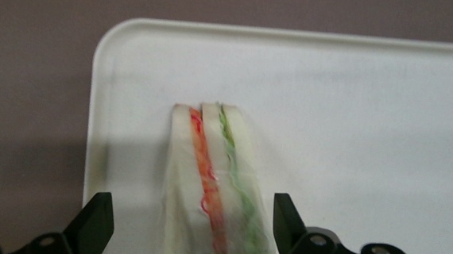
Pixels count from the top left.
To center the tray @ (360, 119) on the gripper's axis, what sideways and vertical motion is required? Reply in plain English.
To center the tray @ (360, 119) on the tool axis, the gripper moves 12.1 cm right and 2.9 cm up.

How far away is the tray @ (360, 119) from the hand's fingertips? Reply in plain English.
From the fingertips, the distance to the tray @ (360, 119) comes to 14.5 cm.

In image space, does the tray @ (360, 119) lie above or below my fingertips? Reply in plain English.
In the camera image, the tray @ (360, 119) is above the fingertips.

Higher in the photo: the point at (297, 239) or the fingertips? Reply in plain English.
The fingertips are higher in the photo.

